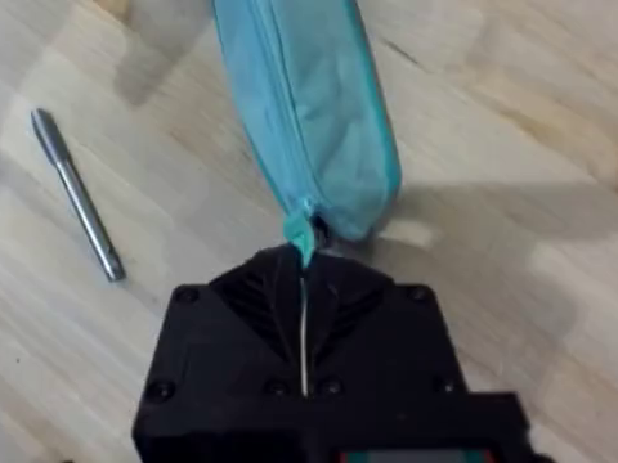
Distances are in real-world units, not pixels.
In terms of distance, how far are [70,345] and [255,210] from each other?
0.605 feet

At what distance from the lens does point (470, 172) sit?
295 millimetres

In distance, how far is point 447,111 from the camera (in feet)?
0.966

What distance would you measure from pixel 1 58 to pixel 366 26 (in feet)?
0.919

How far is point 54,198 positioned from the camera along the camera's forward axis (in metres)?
0.356

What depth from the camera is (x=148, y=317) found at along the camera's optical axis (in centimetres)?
34.7

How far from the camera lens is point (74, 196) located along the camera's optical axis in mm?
343

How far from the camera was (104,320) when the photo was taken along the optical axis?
355 mm

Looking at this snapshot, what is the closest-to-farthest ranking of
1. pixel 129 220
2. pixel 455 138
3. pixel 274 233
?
pixel 455 138 < pixel 274 233 < pixel 129 220

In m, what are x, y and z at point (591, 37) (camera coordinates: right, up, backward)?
(0.165, 0.113, -0.276)

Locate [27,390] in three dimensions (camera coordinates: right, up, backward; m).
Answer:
(-0.225, -0.127, -0.373)

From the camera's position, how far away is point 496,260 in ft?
0.968

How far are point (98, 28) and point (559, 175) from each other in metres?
0.330

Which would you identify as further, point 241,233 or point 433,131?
point 241,233

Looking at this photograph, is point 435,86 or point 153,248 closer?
point 435,86

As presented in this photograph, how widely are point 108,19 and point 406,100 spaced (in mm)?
222

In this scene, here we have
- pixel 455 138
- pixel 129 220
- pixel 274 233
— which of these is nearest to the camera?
pixel 455 138

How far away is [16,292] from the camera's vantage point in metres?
0.369

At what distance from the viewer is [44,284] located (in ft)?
1.192

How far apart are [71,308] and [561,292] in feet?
1.129

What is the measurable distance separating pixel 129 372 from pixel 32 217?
141 mm

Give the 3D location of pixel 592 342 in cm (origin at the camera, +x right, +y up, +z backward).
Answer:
(17.0, -6.7, -28.7)
